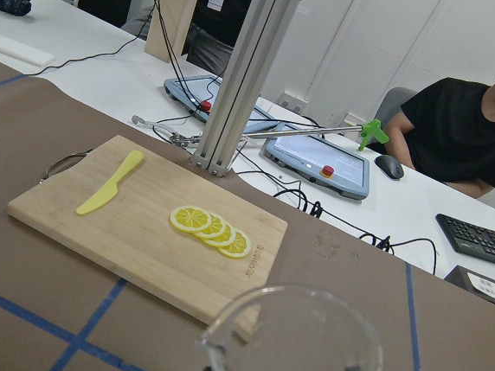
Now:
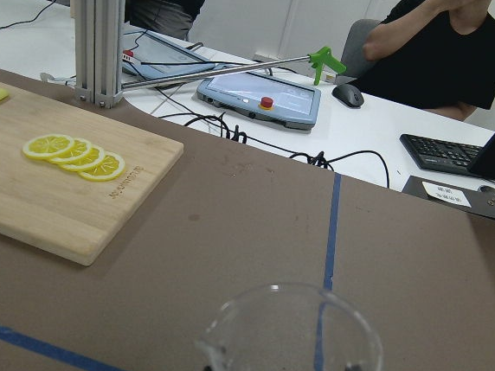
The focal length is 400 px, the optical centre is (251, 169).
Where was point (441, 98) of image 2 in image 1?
[464, 174]
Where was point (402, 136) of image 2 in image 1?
[438, 215]
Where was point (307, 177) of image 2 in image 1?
[384, 264]
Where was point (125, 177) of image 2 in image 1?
[252, 256]
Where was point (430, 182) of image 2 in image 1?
[473, 273]
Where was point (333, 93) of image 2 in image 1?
[376, 162]
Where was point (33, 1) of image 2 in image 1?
[109, 29]
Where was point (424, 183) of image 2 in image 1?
[469, 274]
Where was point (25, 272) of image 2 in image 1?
[195, 343]
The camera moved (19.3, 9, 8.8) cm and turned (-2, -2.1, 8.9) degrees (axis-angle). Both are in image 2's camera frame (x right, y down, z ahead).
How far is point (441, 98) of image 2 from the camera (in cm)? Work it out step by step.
Match in image 1: (464, 174)
Lens distortion: small
With the camera's turn undone = (464, 174) rotated by (2, 2.1, -8.9) degrees = (481, 125)
Disparity in x = 481 − 441 = 40 px
Pixels from centre = 481 − 251 = 230 px
Depth = (focal length × move right − pixels from centre × move ahead) / disparity = (400 × 19.3 − 230 × 8.8) / 40 = (7720 − 2024) / 40 = 5696 / 40 = 142.4 cm
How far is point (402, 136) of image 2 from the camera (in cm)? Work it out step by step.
Match in image 1: (438, 215)
Lens distortion: small
With the camera's turn undone = (438, 215) rotated by (2, 2.1, -8.9) degrees = (460, 171)
Disparity in x = 460 − 402 = 58 px
Pixels from centre = 460 − 251 = 209 px
Depth = (focal length × move right − pixels from centre × move ahead) / disparity = (400 × 19.3 − 209 × 8.8) / 58 = (7720 − 1839.2) / 58 = 5880.8 / 58 = 101.4 cm
